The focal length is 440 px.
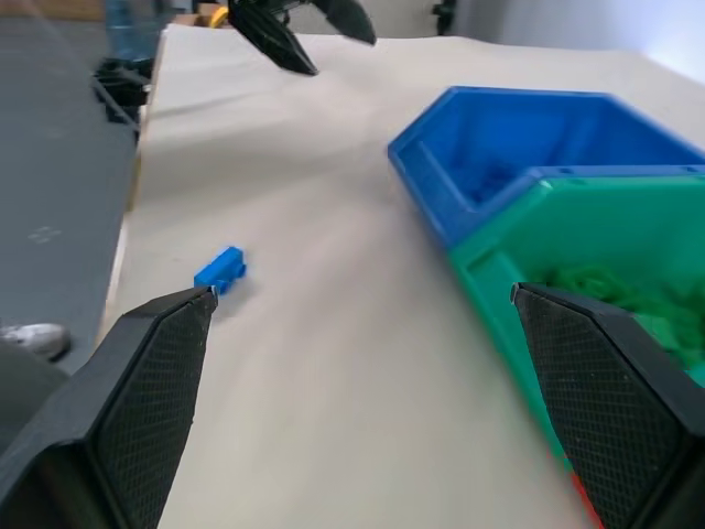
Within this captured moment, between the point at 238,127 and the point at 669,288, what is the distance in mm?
353

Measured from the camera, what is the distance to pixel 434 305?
0.836ft

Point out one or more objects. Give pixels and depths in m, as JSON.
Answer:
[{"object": "blue block", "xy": [219, 270], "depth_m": 0.236}]

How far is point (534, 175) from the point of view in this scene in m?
0.223

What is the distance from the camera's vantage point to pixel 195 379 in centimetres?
8.7

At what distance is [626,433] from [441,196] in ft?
0.697

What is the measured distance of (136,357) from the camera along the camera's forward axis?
6.5 centimetres

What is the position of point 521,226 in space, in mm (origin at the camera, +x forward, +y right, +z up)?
(228, 91, 19)

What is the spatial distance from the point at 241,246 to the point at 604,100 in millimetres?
292

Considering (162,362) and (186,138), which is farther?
(186,138)

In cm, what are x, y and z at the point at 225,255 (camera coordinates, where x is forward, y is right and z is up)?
(24.5, -6.8, 0.5)

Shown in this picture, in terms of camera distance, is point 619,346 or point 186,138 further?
point 186,138

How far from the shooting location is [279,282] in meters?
0.258

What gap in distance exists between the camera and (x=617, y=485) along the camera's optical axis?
65 mm

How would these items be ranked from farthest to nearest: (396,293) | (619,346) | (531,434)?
(396,293)
(531,434)
(619,346)

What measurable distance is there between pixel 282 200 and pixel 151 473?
0.264 meters

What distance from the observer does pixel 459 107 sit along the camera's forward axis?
310 millimetres

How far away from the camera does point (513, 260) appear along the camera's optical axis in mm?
244
